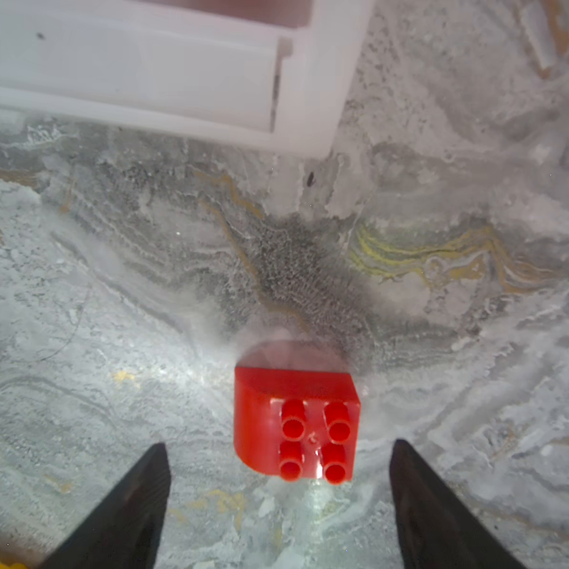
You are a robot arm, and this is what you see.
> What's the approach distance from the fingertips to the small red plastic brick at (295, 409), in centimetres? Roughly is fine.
~2 centimetres
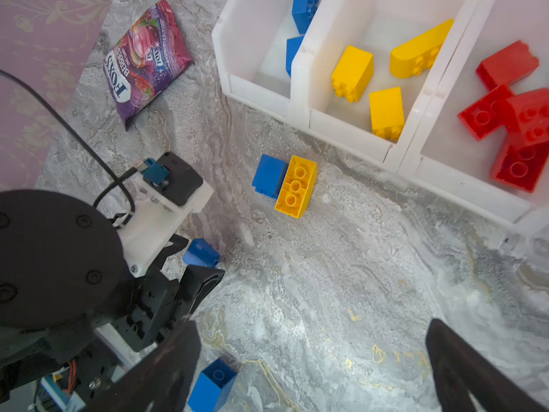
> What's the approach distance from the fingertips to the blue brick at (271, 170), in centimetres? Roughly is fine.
~20 centimetres
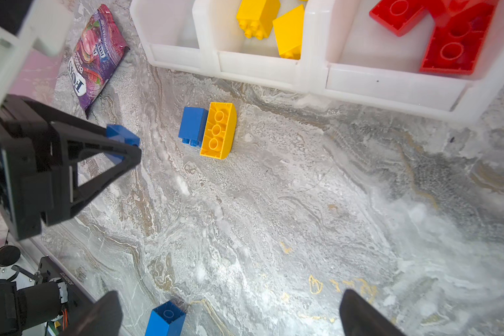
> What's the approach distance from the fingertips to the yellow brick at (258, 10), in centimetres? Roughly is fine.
~23 centimetres
